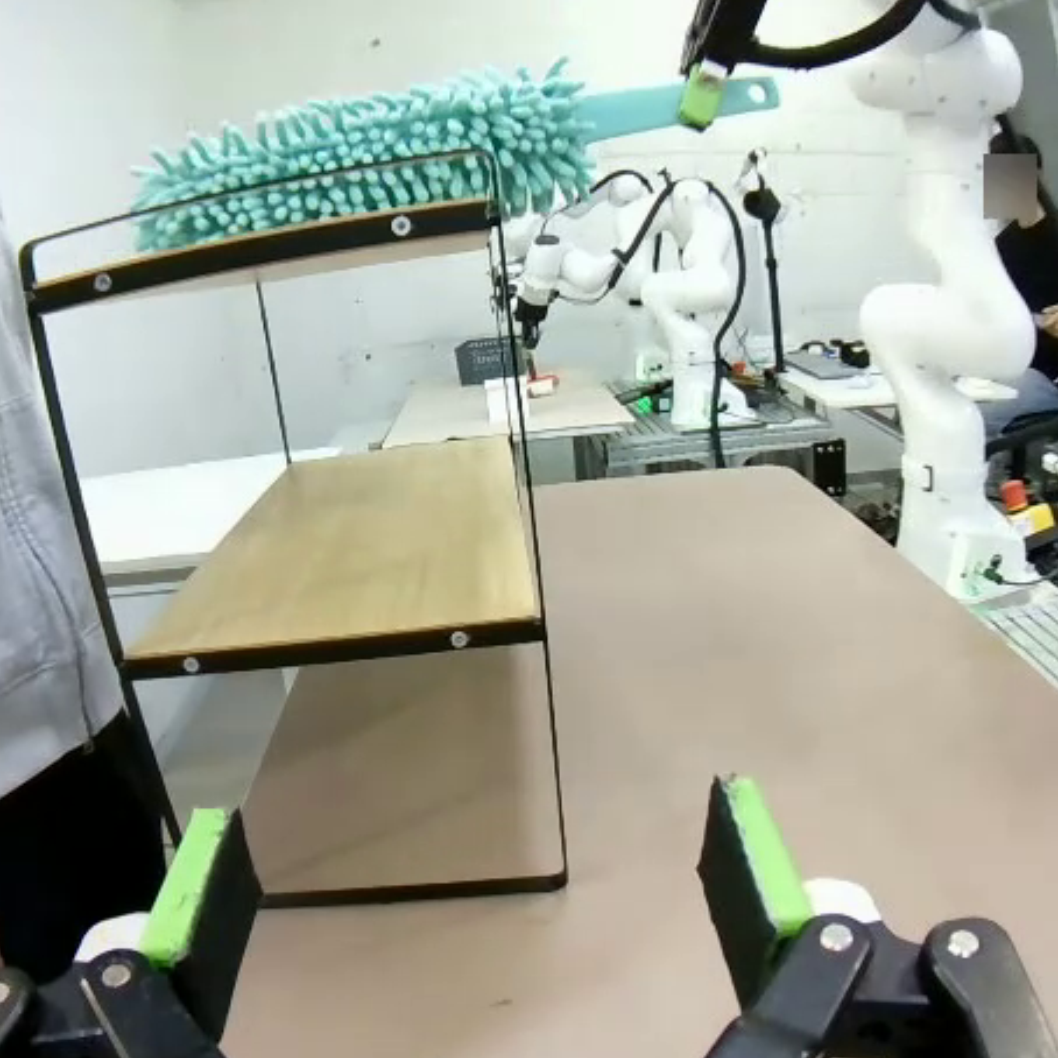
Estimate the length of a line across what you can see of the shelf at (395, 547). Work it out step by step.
Actual size ≈ 19.6 cm
Endpoints: (197, 570), (530, 532)
Size in pixels = √((530 − 197)² + (570 − 532)²) = 335 px
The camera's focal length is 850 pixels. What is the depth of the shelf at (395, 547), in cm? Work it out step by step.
Distance = focal length × actual size ÷ size in pixels = 850 × 19.6 ÷ 335 = 49.7 cm
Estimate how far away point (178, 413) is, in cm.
296.6
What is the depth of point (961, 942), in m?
0.081
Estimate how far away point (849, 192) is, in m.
3.285
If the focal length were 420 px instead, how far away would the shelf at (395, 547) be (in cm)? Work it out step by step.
Distance = focal length × actual size ÷ size in pixels = 420 × 19.6 ÷ 335 = 24.6 cm
